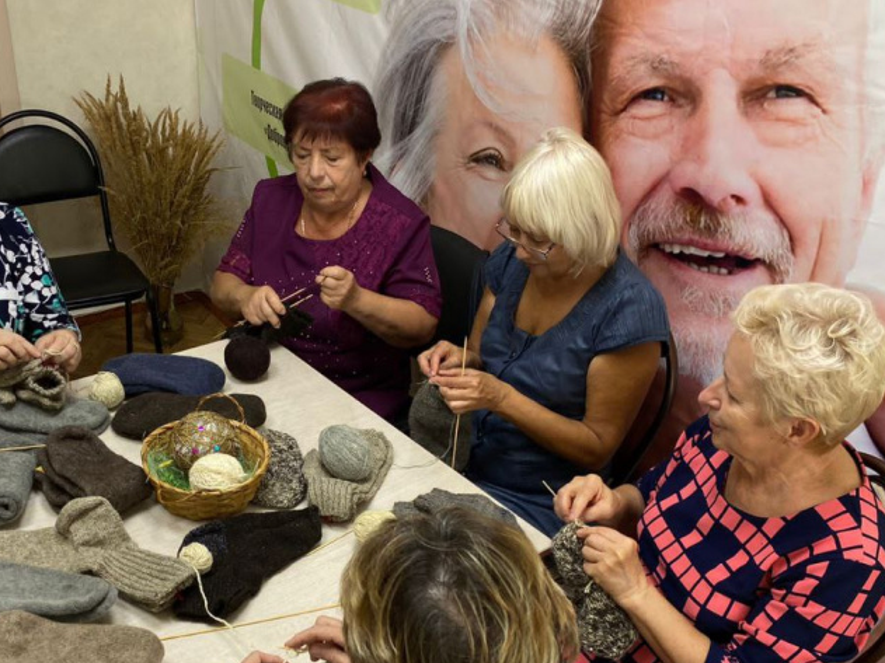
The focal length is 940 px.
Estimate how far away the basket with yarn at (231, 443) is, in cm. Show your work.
Endpoints: (140, 463), (269, 463)
Actual size ≈ 23.2 cm
Size in pixels = 269 - 140 = 129 px
Depth = focal length × actual size / size in pixels = 940 × 23.2 / 129 = 169.1 cm
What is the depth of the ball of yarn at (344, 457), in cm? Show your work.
Endpoints: (344, 425), (344, 480)
Actual size ≈ 10.3 cm
Size in pixels = 480 - 425 = 55 px
Depth = focal length × actual size / size in pixels = 940 × 10.3 / 55 = 176.0 cm
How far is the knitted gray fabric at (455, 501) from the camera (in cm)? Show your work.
Endpoints: (391, 509), (517, 520)
Actual size ≈ 22.6 cm
Size in pixels = √((517 - 391)² + (520 - 509)²) = 126 px
Depth = focal length × actual size / size in pixels = 940 × 22.6 / 126 = 168.6 cm
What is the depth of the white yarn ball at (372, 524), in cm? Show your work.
Endpoints: (355, 537), (392, 511)
Actual size ≈ 7.9 cm
Size in pixels = √((392 - 355)² + (537 - 511)²) = 45 px
Depth = focal length × actual size / size in pixels = 940 × 7.9 / 45 = 165.0 cm
